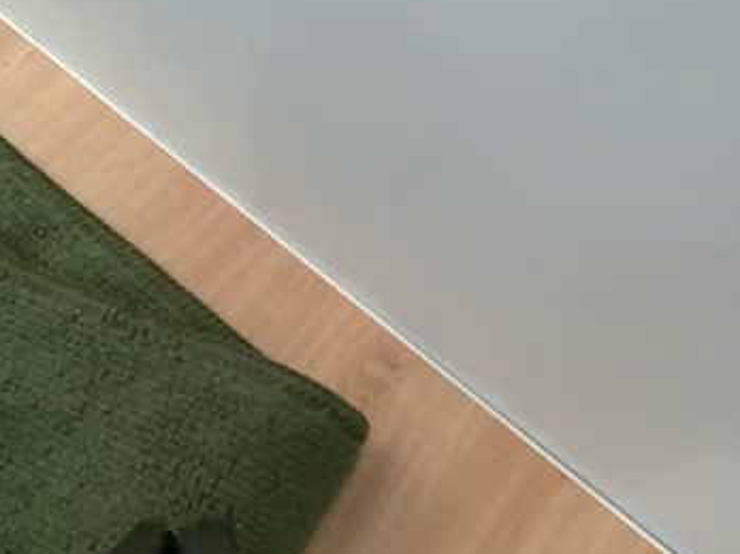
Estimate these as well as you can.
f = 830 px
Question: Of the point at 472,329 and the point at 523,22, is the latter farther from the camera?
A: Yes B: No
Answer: B

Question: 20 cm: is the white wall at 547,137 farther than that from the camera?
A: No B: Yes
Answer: A

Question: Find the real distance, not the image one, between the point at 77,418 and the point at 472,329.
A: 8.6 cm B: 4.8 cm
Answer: A

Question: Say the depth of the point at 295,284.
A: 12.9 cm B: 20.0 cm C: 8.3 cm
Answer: B

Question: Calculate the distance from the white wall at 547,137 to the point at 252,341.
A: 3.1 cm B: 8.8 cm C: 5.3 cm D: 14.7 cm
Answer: B

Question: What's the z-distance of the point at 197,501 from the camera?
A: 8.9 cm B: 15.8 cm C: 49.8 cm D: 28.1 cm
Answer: B

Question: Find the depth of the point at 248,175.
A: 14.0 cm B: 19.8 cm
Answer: B

